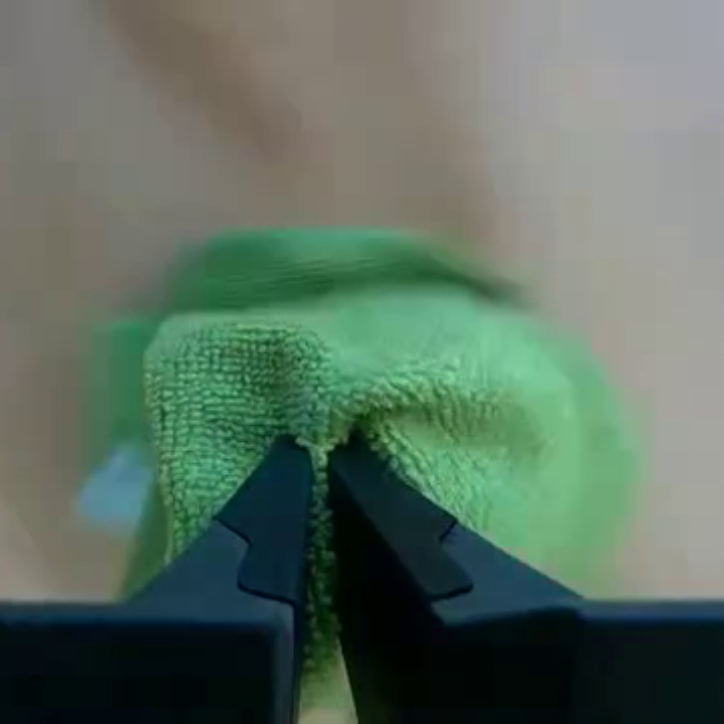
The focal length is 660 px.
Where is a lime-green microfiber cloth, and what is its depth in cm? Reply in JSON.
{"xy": [258, 332], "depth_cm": 10.3}
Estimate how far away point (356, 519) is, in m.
0.079
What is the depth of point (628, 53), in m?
0.204
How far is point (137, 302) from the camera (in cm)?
21.4
